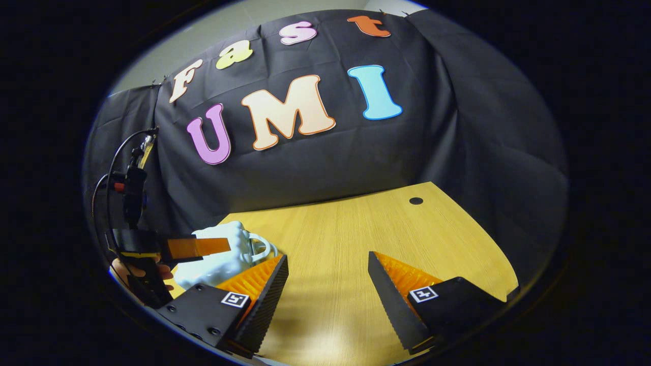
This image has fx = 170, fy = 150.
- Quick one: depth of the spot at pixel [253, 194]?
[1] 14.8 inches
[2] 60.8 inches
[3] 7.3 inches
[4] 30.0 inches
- 4
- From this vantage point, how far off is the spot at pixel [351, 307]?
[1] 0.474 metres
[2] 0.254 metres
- 2
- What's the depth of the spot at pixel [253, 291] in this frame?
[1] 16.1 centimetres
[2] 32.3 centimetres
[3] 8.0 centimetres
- 3
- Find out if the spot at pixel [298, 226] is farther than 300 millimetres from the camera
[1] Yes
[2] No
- 1
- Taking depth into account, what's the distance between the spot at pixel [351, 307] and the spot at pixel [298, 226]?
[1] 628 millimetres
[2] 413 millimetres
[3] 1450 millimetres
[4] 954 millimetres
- 2
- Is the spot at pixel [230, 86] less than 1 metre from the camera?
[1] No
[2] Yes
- 2
